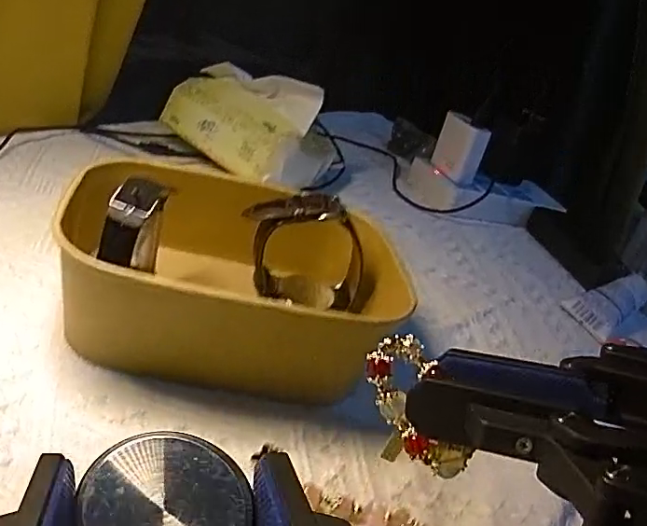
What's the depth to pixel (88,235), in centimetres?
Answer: approximately 28.4 centimetres
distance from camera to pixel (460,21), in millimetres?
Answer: approximately 1037 millimetres
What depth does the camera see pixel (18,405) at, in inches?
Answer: approximately 7.9 inches
